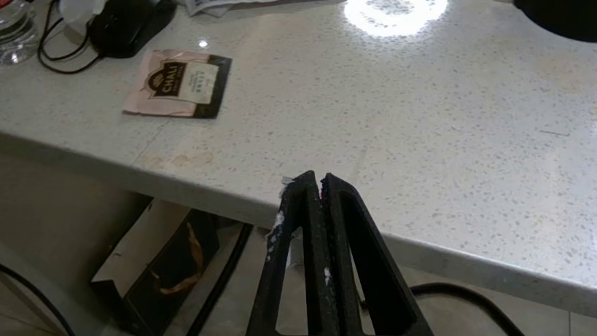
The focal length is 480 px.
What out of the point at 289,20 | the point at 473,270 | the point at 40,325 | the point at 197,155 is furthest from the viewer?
the point at 40,325

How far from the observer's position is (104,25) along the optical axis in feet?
1.683

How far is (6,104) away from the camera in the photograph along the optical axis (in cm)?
46.7

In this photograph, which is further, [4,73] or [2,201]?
[2,201]

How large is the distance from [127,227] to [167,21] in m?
0.732

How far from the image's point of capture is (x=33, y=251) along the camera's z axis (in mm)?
869

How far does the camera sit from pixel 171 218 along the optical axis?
1113 millimetres

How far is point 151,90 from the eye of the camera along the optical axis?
1.554ft

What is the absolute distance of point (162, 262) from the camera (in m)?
1.061

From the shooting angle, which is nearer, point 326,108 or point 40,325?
point 326,108

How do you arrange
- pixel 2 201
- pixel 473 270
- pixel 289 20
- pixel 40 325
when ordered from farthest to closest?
pixel 40 325 > pixel 2 201 > pixel 289 20 > pixel 473 270

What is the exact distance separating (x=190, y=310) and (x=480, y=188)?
101.7 centimetres

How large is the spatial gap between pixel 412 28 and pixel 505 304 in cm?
98.3

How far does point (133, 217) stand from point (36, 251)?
309mm

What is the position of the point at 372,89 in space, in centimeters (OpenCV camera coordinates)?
(7.2, -7.7, 47.7)

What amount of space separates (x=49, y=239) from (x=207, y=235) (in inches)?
16.04

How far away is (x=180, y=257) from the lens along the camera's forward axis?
110.5cm

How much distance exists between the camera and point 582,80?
1.607ft

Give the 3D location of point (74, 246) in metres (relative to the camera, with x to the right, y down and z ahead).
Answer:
(-0.483, 0.169, 0.978)

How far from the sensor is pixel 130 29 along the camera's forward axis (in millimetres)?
512

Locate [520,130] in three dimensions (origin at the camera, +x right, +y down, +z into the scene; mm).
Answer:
(200, -33, 440)

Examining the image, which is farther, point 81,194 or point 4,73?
point 81,194

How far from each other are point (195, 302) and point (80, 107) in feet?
2.945
